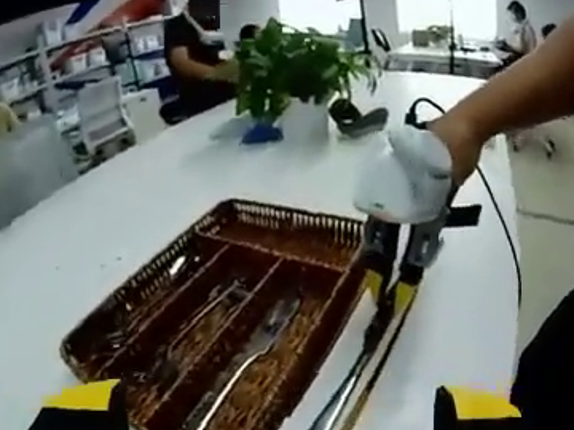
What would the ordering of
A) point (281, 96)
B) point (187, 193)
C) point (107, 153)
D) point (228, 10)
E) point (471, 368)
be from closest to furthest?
point (471, 368), point (187, 193), point (281, 96), point (107, 153), point (228, 10)

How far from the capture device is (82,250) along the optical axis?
1.881ft

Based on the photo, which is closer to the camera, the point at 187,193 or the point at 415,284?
the point at 415,284

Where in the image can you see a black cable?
(503, 220)

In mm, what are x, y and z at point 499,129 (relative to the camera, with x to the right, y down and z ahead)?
(207, -85, 275)

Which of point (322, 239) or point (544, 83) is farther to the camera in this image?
point (322, 239)

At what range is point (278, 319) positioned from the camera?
1.230 feet

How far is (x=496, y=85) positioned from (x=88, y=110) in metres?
2.792

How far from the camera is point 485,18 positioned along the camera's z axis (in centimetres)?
359.7

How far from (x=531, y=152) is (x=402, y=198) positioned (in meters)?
2.936

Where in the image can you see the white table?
[27, 306]

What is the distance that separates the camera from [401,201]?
24.6 centimetres

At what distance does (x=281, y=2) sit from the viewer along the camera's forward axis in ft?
16.784

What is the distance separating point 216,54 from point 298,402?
1670 millimetres

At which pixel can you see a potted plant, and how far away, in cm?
(300, 75), 73.5 cm

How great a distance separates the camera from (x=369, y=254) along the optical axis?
34.1cm

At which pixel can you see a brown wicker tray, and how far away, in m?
(283,228), 0.525 m

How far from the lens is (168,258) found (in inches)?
17.93

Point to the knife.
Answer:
(340, 395)

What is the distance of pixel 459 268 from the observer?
0.405m

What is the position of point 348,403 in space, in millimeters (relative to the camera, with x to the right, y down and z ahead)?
(57, 175, 274)

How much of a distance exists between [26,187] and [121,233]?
0.678 meters
